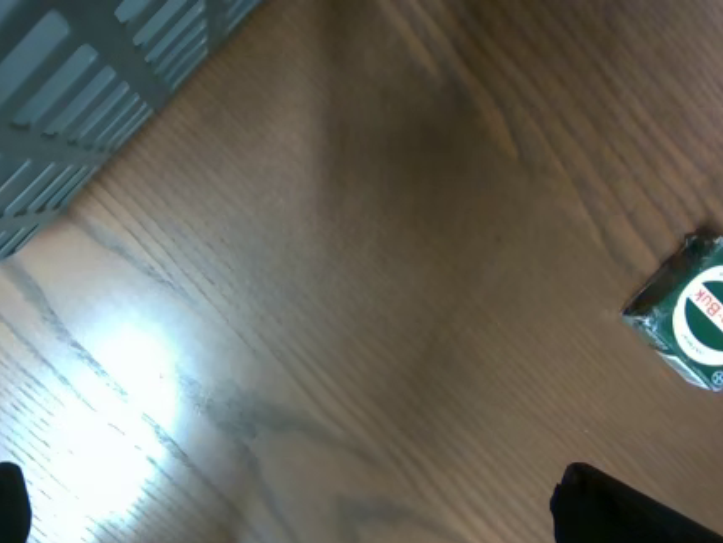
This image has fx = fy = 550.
Operator: The green packet at x=707, y=311: how far in front of the fingers, along the direction the hand points? Answer in a sentence.
Robot: Moving straight along its axis, the tool tip reaches the level of the green packet at x=707, y=311 after 19.9 centimetres.
Operator: The green packet at x=707, y=311 on the left side of the tool?
Robot: Nope.
